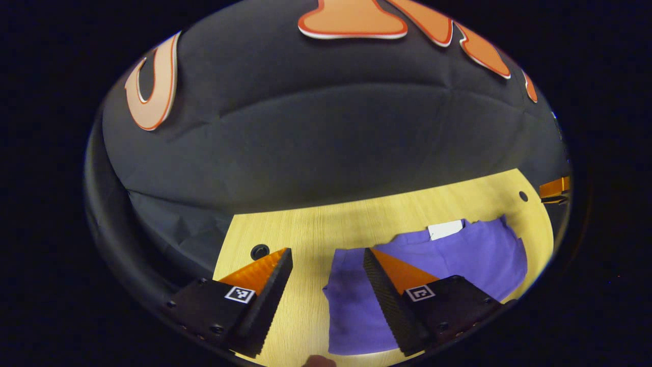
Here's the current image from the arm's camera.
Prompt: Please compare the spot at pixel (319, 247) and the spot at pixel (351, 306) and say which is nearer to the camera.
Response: The spot at pixel (351, 306), I think.

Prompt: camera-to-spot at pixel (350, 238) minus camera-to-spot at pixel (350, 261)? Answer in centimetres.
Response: Around 4.9 centimeters deeper.

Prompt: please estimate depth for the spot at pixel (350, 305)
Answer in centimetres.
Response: Around 23.2 centimeters.

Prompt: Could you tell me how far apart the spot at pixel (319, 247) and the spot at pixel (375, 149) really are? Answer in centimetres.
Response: Around 28.0 centimeters, point to point.

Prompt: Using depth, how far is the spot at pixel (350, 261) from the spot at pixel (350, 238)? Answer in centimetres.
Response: Straight line: 6.5 centimeters.

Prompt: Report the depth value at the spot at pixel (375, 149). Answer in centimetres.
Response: 26.3 centimeters or so.

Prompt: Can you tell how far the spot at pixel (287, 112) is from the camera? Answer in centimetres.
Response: 19.1 centimeters, roughly.

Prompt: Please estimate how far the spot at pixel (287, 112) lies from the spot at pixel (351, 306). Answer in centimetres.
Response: Straight line: 38.9 centimeters.

